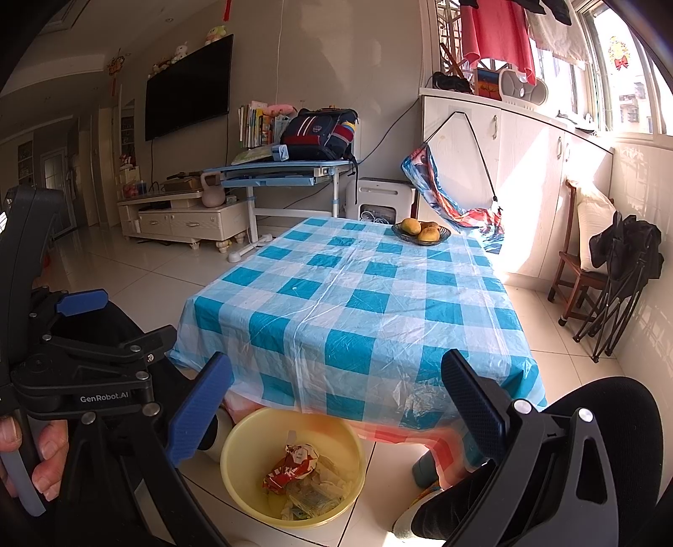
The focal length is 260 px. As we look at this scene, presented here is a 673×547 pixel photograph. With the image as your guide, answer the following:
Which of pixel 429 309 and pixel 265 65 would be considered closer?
pixel 429 309

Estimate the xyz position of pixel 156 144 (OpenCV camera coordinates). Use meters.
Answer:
(-1.826, -1.393, 1.868)

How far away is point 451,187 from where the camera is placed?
3.718 ft

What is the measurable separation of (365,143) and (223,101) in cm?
112.0

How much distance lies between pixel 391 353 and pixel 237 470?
1.054 feet

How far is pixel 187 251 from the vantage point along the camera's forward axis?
66.54 inches

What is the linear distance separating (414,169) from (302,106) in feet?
2.873

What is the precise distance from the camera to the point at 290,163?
41.58 inches

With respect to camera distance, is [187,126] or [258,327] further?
[187,126]

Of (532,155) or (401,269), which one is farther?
(532,155)

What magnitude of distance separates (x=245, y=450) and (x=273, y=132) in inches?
64.61

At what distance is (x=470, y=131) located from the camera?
97.5cm

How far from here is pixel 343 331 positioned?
12.01 inches

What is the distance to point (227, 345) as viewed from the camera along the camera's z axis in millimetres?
361

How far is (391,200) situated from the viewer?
127.8 cm

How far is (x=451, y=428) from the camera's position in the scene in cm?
30.8

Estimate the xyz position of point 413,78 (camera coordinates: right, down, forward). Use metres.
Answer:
(0.444, -1.181, 1.108)
